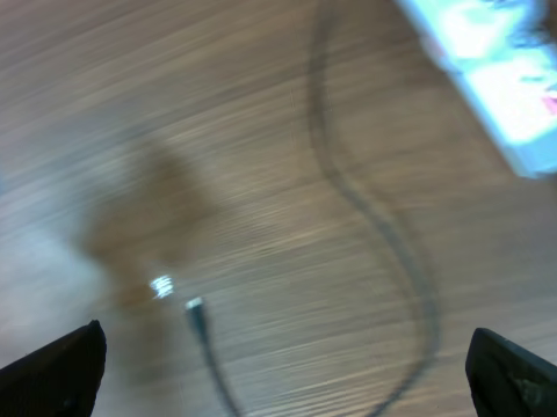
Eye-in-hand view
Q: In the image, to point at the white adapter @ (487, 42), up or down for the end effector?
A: Up
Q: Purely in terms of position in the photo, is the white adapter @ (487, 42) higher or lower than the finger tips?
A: Higher
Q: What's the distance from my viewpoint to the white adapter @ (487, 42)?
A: 274 mm
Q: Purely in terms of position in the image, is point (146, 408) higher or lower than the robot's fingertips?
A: Lower
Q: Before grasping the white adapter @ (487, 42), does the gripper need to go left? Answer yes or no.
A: No
